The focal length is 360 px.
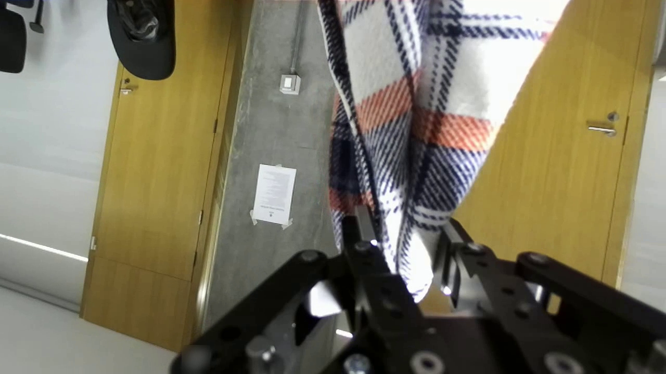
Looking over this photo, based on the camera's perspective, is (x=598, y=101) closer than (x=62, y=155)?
Yes

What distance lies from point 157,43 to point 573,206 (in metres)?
2.378

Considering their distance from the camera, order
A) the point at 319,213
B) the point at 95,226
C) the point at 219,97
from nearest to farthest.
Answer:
the point at 319,213, the point at 219,97, the point at 95,226

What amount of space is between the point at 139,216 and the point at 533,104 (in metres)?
2.717

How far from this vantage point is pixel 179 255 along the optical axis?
2578 mm

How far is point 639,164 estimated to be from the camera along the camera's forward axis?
1808 millimetres

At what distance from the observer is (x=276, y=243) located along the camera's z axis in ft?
6.074

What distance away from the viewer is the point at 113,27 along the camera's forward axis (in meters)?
1.951

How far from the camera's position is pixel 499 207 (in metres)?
1.948

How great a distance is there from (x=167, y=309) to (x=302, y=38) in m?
2.104

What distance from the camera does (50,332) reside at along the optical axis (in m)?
2.542

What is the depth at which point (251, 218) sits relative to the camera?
1897 mm

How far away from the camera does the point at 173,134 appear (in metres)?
2.618

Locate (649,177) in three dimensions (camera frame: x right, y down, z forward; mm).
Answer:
(1624, -44, 1800)

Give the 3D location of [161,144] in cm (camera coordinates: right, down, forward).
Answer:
(-123.7, -31.5, 264.5)

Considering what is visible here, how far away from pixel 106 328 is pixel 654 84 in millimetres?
3830

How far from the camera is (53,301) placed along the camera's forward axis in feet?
9.753

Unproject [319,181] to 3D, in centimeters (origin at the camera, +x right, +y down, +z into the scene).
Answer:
(-4.2, -2.8, 179.9)

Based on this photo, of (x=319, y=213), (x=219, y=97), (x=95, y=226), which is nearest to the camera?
(x=319, y=213)

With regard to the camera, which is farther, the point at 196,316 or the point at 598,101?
the point at 196,316

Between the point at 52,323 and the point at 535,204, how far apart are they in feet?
11.164

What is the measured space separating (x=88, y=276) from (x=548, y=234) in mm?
3208
